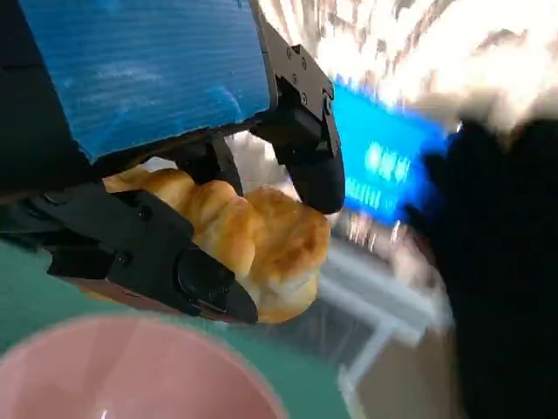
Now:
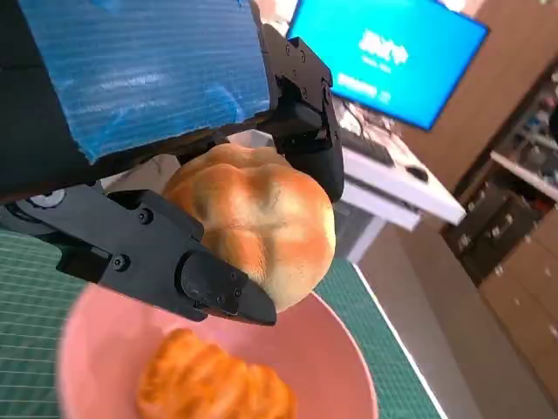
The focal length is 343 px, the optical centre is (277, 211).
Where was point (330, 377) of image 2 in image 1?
out of view
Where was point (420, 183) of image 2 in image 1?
[424, 295]
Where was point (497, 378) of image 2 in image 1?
out of view
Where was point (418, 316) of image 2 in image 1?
out of view
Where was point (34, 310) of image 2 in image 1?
out of view
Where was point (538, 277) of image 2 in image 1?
out of view
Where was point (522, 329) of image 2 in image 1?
out of view
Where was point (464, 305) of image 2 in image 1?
out of view
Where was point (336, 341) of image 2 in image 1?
out of view
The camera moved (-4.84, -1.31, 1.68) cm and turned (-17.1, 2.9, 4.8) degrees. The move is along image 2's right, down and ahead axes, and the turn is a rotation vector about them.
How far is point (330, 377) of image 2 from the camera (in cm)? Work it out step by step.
Match in image 1: out of view, so can't triangulate
Depth by eye ≈ 25.7 cm
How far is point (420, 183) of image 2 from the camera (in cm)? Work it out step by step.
Match in image 1: (424, 295)
Lens distortion: small
Corrected for the turn = (424, 295) rotated by (17.1, -2.9, -4.8) degrees = (403, 179)
Disparity in x = 403 − 420 = -17 px
Pixels from centre = 403 − 277 = 126 px
Depth = (focal length × move right − pixels from centre × move ahead) ÷ disparity = (343 × (-4.84) − 126 × 1.68) ÷ (-17) = (-1660.12 − 211.68) ÷ (-17) = -1871.8 ÷ (-17) = 110.1 cm
